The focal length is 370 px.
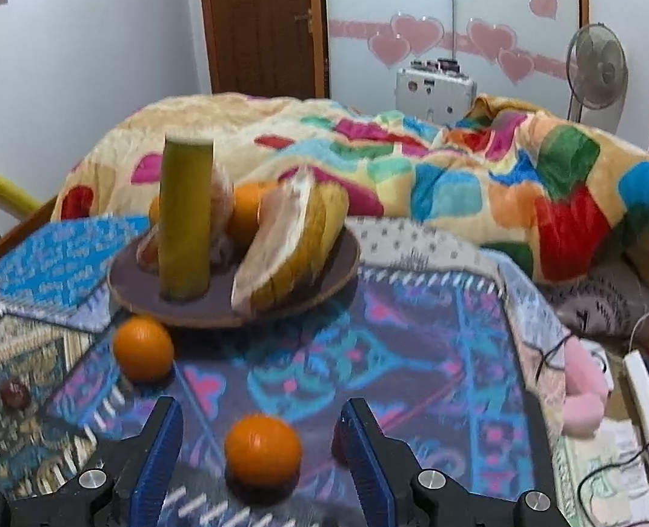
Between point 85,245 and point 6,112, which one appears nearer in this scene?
point 85,245

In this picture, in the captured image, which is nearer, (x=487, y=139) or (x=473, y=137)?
(x=487, y=139)

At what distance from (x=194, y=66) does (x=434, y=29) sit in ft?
5.820

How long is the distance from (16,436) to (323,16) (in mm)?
2163

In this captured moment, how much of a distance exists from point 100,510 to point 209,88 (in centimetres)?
305.8

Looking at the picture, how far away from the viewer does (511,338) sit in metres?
0.233

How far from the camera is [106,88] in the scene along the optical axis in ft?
5.185

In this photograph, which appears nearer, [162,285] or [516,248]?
[162,285]

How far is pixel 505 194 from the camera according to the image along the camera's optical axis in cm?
55.4

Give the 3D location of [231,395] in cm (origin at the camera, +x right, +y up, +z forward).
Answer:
(-4.9, -7.0, 18.7)

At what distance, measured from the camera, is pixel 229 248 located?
0.302 meters

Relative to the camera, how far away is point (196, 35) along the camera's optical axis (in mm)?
2387

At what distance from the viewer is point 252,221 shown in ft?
0.921

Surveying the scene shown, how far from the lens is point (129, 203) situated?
1.987ft

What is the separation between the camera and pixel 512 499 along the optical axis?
0.137 meters

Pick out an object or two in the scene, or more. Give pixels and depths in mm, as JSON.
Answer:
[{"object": "loose orange", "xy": [264, 449], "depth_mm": 136}, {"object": "cylinder", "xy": [185, 218], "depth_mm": 233}, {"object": "patterned blue patchwork cloth", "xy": [391, 352], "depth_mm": 223}]

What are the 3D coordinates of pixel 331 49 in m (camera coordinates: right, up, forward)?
(0.087, 1.204, 1.864)

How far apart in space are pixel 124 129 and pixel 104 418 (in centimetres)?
78.3
